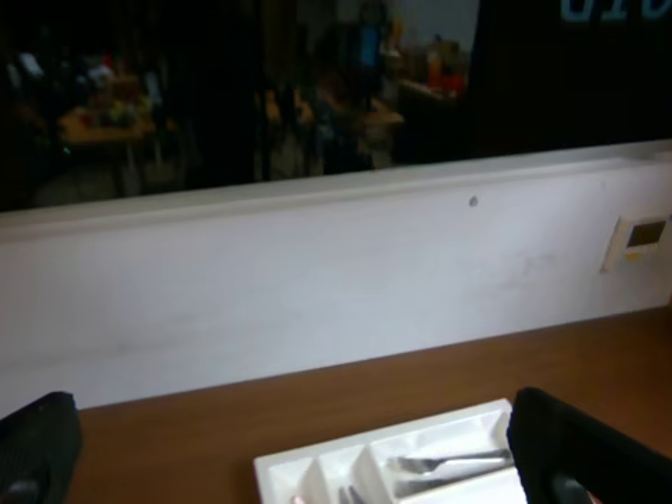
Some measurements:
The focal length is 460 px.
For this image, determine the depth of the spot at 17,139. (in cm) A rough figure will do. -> Approximately 63 centimetres
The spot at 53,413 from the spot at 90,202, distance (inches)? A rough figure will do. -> Approximately 28 inches
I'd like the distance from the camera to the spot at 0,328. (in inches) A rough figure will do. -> Approximately 27 inches
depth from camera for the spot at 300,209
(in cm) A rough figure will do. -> Approximately 75 centimetres
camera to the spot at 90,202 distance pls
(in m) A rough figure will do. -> Approximately 0.70 metres
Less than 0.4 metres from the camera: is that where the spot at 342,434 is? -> No
